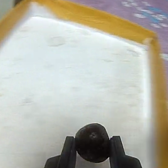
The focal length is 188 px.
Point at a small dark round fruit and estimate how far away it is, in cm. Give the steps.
Pixel: (91, 142)
Opposite edges: (91, 123), (93, 162)
Span in the image = sqrt((93 - 91)**2 + (162 - 123)**2) = 39 px
True span ~ 2.6 cm
Distance = focal length * true span / span in the image = 188 * 2.6 / 39 = 12.5 cm
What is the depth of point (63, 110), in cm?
20.7
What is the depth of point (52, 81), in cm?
22.7
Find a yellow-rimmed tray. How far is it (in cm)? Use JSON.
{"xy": [158, 78], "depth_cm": 24.3}
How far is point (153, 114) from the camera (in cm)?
22.6
